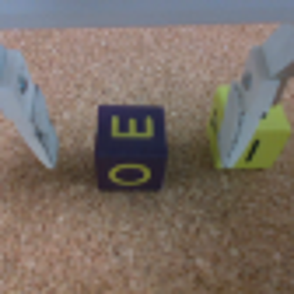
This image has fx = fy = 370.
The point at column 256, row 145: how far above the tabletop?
22 mm

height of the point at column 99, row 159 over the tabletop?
29 mm

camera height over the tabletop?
171 mm

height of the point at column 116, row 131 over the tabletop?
33 mm

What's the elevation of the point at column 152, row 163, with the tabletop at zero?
26 mm

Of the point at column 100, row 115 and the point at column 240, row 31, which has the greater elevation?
The point at column 100, row 115

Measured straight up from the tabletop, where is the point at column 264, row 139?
27 mm

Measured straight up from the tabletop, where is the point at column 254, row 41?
0 mm

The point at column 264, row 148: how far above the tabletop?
20 mm

